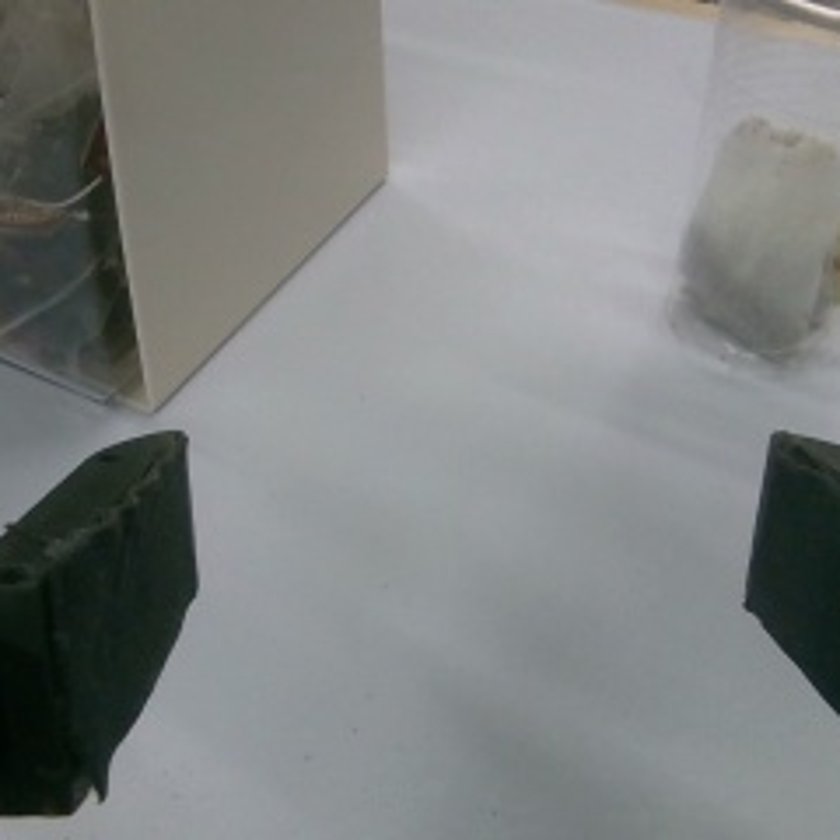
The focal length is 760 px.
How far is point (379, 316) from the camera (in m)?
0.22
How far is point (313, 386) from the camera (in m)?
0.21
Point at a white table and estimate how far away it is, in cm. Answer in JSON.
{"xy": [449, 456], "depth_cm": 19.1}
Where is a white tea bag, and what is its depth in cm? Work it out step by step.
Pixel: (764, 236)
Endpoints: (694, 210), (835, 262)
Apparent size = √((835 − 694)² + (262 − 210)²) = 150 px
Real size ≈ 3.4 cm
Depth = focal length × real size ÷ apparent size = 760 × 3.4 ÷ 150 = 17.2 cm
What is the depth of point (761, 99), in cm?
15.5
